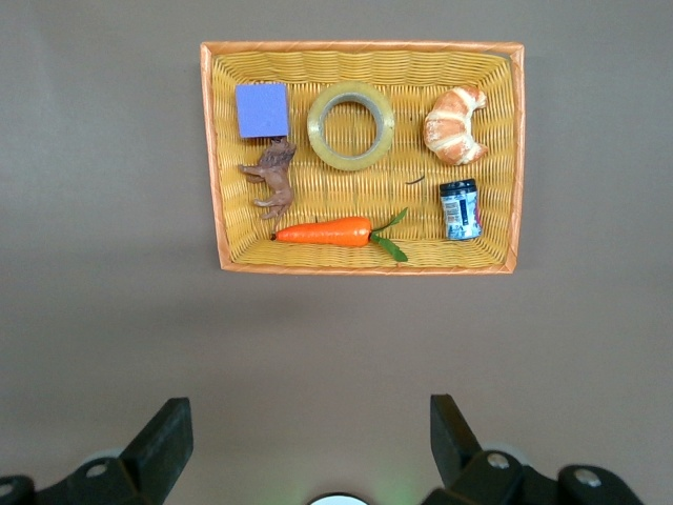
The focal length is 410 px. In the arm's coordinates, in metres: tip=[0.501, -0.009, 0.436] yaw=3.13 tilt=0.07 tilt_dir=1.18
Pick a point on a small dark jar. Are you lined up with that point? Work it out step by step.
Small dark jar: at (460, 208)
Spot straight below the gripper: (336, 243)
Offset right in the image: about 0.162 m
Offset up in the image: about 0.048 m
Image right, in the arm's axes = (cos(yaw), sin(yaw)) = (cos(3.13), sin(3.13)) = (-1.000, 0.012)
Image up, in the arm's axes = (-sin(yaw), cos(yaw)) = (-0.012, -1.000)
Move = offset right * image right + offset up * image up = 0.162 * (-1.000, 0.012) + 0.048 * (-0.012, -1.000) = (-0.163, -0.046) m
New position = tip + move = (0.501, -0.009) + (-0.163, -0.046) = (0.338, -0.055) m
Distance to move = sqrt((-0.163)^2 + (-0.046)^2) = 0.169 m
Lined up (within 0.02 m)? 0.169 >= 0.02, so no
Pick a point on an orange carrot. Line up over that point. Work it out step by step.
Orange carrot: at (326, 231)
Spot straight below the gripper: (336, 243)
Offset right in the image: about -0.013 m
Offset up in the image: about 0.017 m
Image right, in the arm's axes = (cos(yaw), sin(yaw)) = (cos(3.13), sin(3.13)) = (-1.000, 0.012)
Image up, in the arm's axes = (-sin(yaw), cos(yaw)) = (-0.012, -1.000)
Move = offset right * image right + offset up * image up = -0.013 * (-1.000, 0.012) + 0.017 * (-0.012, -1.000) = (0.013, -0.017) m
New position = tip + move = (0.501, -0.009) + (0.013, -0.017) = (0.514, -0.026) m
Distance to move = sqrt(0.013^2 + (-0.017)^2) = 0.021 m
Already lined up (within 0.02 m)? 0.021 >= 0.02, so no
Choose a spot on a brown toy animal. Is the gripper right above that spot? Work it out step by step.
Brown toy animal: at (273, 176)
Spot straight below the gripper: (336, 243)
Offset right in the image: about -0.081 m
Offset up in the image: about 0.092 m
Image right, in the arm's axes = (cos(yaw), sin(yaw)) = (cos(3.13), sin(3.13)) = (-1.000, 0.012)
Image up, in the arm's axes = (-sin(yaw), cos(yaw)) = (-0.012, -1.000)
Move = offset right * image right + offset up * image up = -0.081 * (-1.000, 0.012) + 0.092 * (-0.012, -1.000) = (0.080, -0.093) m
New position = tip + move = (0.501, -0.009) + (0.080, -0.093) = (0.581, -0.102) m
Distance to move = sqrt(0.080^2 + (-0.093)^2) = 0.123 m
Lined up (within 0.02 m)? 0.123 >= 0.02, so no
